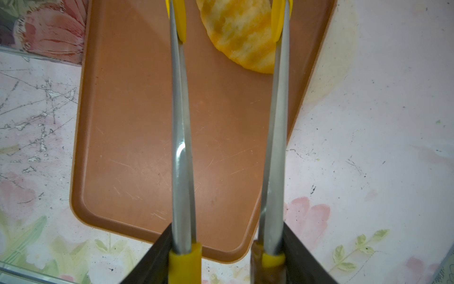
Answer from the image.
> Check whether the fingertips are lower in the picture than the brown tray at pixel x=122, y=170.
yes
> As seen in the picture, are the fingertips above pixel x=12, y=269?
yes
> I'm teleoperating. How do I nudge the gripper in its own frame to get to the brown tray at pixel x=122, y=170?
left by 14.9 cm, down by 5.1 cm and forward by 12.1 cm
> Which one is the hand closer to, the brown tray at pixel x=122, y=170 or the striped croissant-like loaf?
the striped croissant-like loaf
